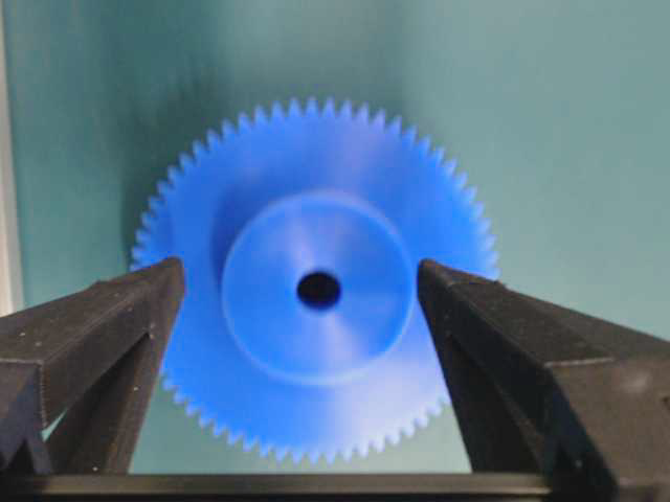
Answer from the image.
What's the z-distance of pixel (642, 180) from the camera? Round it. about 8in
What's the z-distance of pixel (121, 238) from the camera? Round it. about 7in
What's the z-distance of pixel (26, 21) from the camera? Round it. about 7in
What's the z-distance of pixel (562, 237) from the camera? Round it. about 8in
